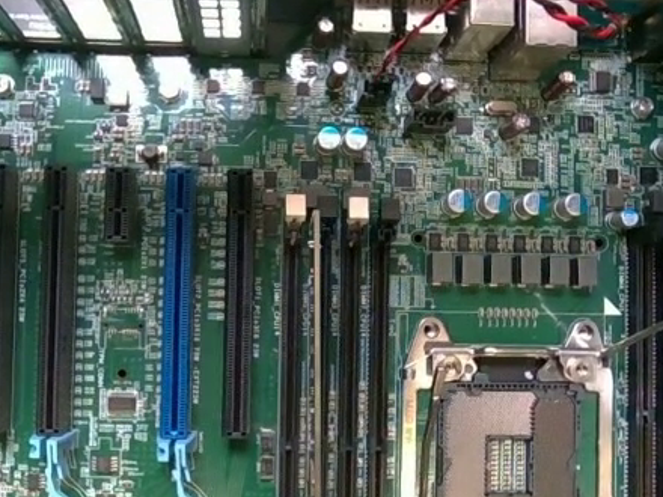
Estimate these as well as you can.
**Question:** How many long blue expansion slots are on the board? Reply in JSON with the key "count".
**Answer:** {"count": 1}

**Question:** How far does the camera sit from the open CPU socket at (513, 455)? Roughly is fine. Answer in a sentence.
**Answer:** From where the picture was taken, the open CPU socket at (513, 455) is about 8 inches away.

**Question:** Estimate the distance from the camera to the surface at (237, 422). Roughly is fine. Answer in a sentence.
**Answer:** The camera is separated from the surface at (237, 422) by 8 inches.

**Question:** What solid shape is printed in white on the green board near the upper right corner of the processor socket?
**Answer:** A solid white triangle is printed there.

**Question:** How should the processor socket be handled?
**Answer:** Hold the metal frame; avoid touching the contacts inside.

